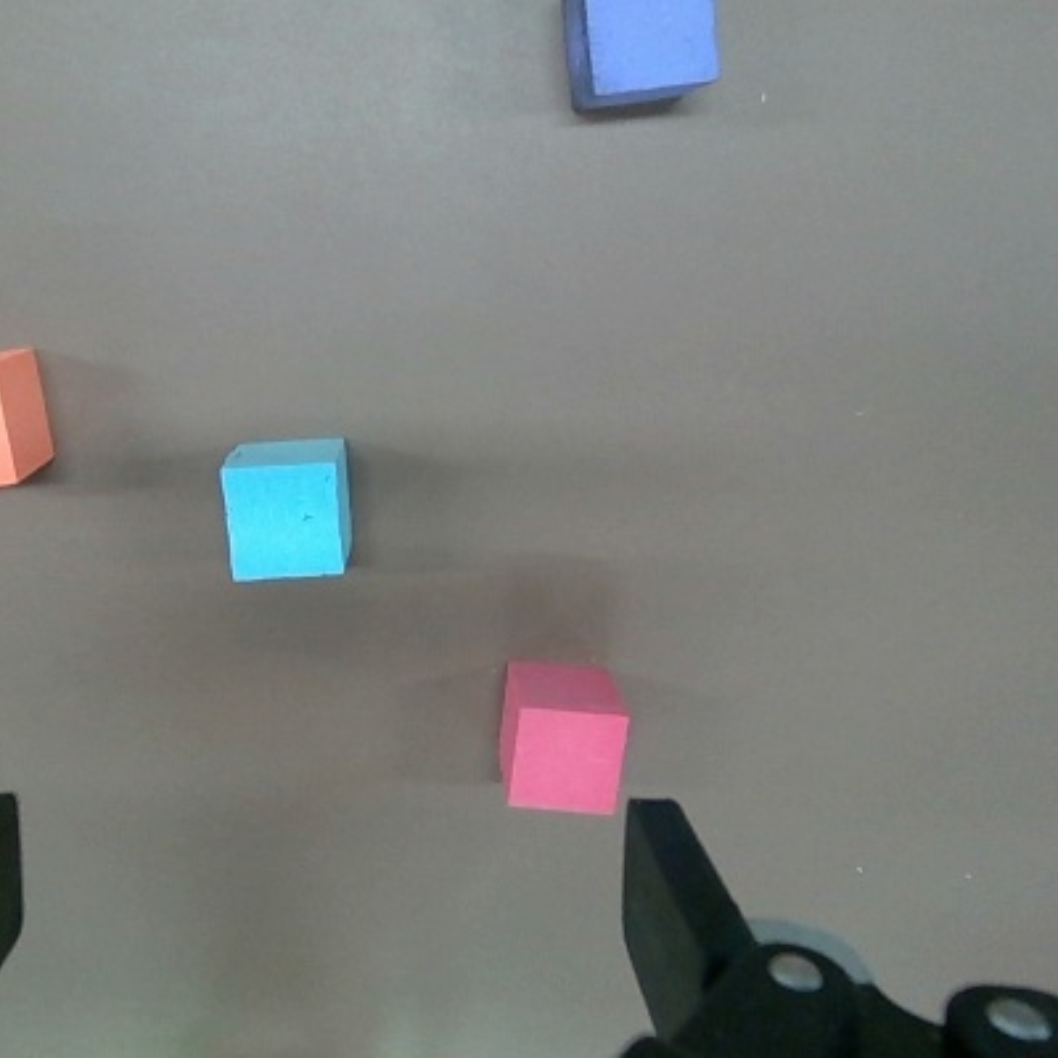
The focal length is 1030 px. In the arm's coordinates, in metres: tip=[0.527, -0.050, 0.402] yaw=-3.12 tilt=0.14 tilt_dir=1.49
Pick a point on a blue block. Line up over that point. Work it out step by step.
Blue block: at (286, 488)
Going straight down, the gripper lands at: (383, 378)
Offset right in the image ≈ -0.048 m
Offset up in the image ≈ -0.043 m
Image right, in the arm's axes = (cos(yaw), sin(yaw)) = (cos(-3.12), sin(-3.12)) = (-1.000, -0.022)
Image up, in the arm's axes = (-sin(yaw), cos(yaw)) = (0.022, -1.000)
Move = offset right · image right + offset up · image up = -0.048 · (-1.000, -0.022) + (-0.043) · (0.022, -1.000) = (0.047, 0.044) m
Goal = tip + move = (0.527, -0.050) + (0.047, 0.044) = (0.574, -0.006) m
Length of the move = √(0.047² + 0.044²) = 0.064 m
Lined up before the move (within 0.02 m)? 0.064 ≥ 0.02, so no
